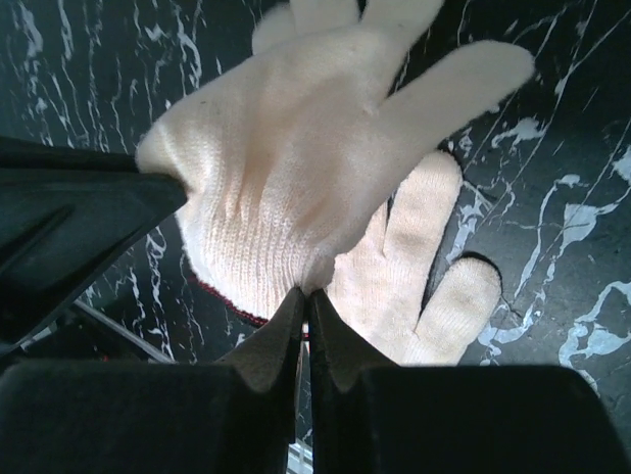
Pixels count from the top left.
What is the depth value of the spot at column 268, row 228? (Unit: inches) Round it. approximately 5 inches
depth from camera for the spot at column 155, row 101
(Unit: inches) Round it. approximately 12 inches
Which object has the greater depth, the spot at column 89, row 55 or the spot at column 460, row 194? the spot at column 89, row 55
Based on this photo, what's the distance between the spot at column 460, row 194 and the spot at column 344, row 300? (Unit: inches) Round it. approximately 4 inches
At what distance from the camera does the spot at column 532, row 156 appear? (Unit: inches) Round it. approximately 7 inches
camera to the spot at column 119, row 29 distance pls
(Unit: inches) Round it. approximately 12 inches
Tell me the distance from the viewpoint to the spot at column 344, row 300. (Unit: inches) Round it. approximately 10 inches
